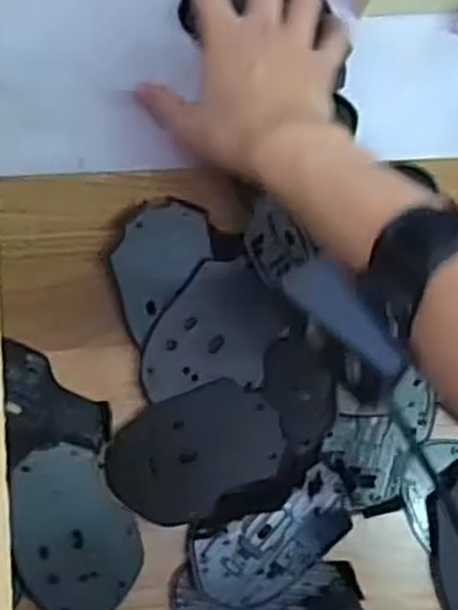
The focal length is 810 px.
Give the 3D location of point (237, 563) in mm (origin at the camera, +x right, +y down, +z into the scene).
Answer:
(5, 159, 488)

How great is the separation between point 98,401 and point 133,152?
18.4cm

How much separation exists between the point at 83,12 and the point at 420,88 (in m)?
0.251

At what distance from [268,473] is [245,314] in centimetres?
10.1

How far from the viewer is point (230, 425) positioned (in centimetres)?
50.1

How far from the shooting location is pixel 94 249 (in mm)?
530

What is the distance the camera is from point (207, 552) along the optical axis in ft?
1.617

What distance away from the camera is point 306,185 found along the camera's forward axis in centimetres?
42.3

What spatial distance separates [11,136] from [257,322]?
21.8 centimetres

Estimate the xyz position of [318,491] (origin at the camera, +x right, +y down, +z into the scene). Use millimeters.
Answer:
(56, 117, 507)

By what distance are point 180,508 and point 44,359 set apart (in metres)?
0.128

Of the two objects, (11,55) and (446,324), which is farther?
(11,55)

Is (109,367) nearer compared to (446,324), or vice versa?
(446,324)

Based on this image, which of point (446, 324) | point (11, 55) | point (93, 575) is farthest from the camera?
point (11, 55)

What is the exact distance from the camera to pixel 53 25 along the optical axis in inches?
22.96

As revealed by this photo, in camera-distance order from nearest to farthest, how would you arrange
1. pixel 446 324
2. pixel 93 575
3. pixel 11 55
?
pixel 446 324
pixel 93 575
pixel 11 55

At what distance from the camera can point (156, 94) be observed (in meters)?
0.533

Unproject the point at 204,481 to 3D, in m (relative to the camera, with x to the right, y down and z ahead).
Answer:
(-0.015, 0.109, 0.495)

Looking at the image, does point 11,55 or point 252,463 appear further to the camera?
point 11,55

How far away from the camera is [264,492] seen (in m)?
0.497

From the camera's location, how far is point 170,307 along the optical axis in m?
0.514

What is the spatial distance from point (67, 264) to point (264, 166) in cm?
15.5

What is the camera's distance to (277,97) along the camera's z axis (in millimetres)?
477
